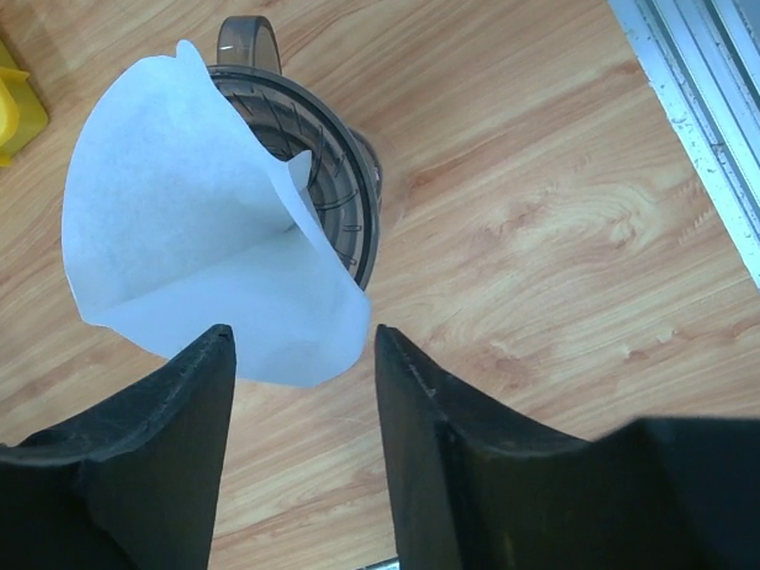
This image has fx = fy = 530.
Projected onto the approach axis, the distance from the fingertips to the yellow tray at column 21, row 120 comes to 260 millimeters.
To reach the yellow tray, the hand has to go left.
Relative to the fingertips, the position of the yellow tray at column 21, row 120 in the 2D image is higher.
